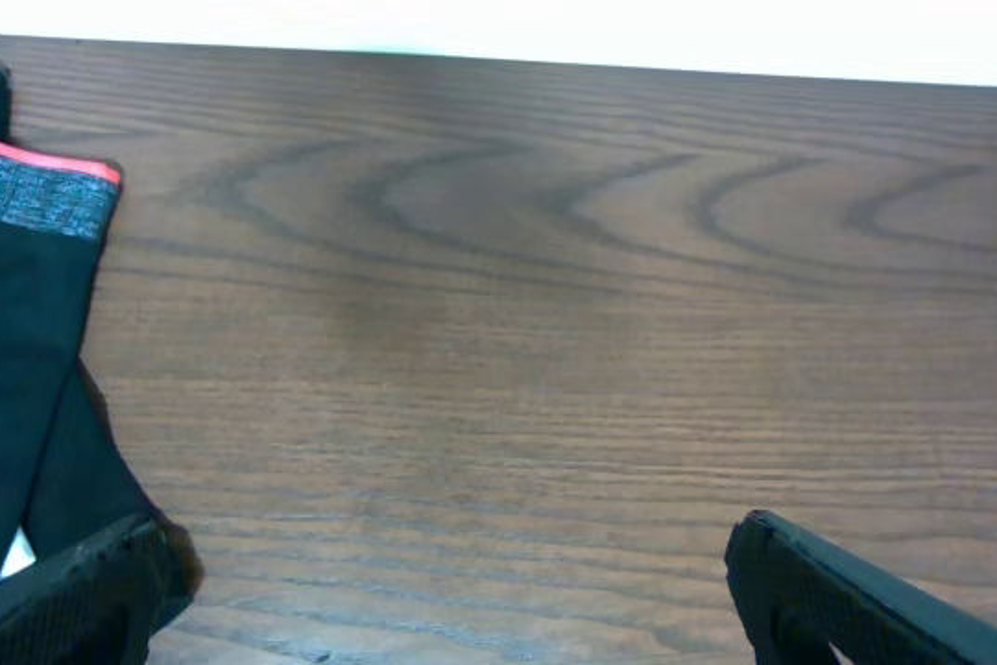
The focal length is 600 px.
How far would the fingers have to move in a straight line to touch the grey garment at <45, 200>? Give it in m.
Roughly 0.329 m

